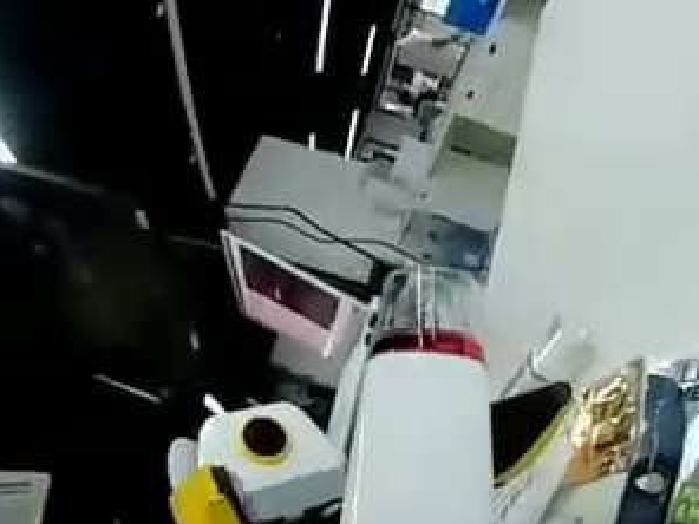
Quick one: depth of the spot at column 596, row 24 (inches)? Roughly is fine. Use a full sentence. The camera is separated from the spot at column 596, row 24 by 20 in.
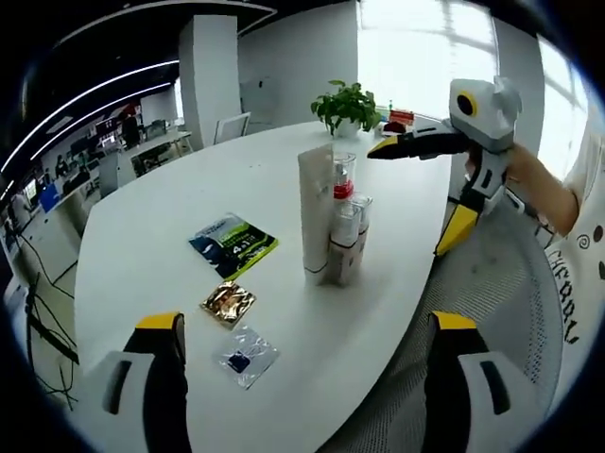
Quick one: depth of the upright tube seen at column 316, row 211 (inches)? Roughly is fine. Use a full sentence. The camera is separated from the upright tube seen at column 316, row 211 by 8 in.
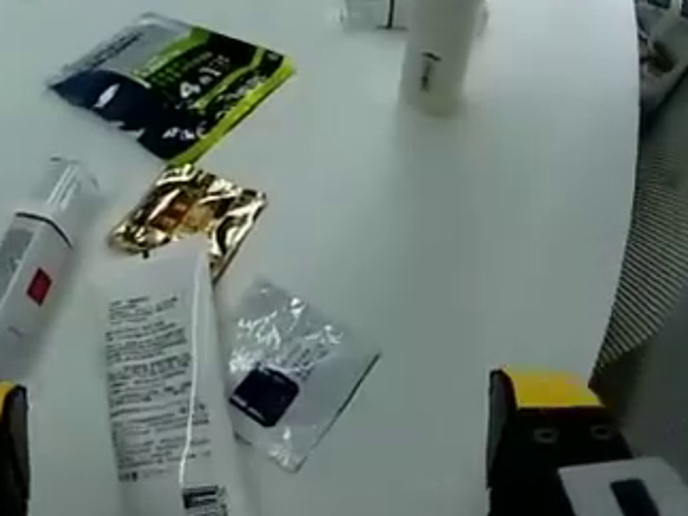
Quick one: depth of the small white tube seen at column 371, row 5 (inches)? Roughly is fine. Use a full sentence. The camera is separated from the small white tube seen at column 371, row 5 by 12 in.
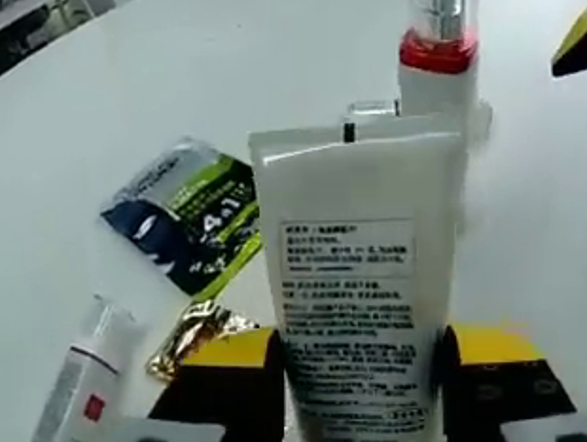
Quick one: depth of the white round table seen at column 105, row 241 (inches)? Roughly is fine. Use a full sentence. The camera is separated from the white round table seen at column 105, row 241 by 12 in.
